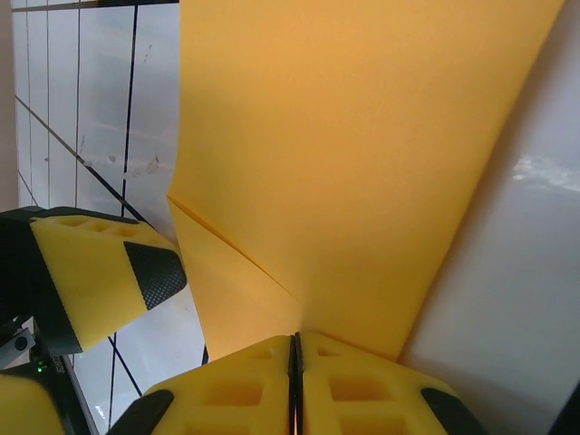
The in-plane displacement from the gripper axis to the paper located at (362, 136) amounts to 1.3 cm to the right and 5.5 cm up.
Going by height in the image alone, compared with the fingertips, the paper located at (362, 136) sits higher.
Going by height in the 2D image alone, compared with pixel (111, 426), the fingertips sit higher.
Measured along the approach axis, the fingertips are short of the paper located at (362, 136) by 0.7 cm.
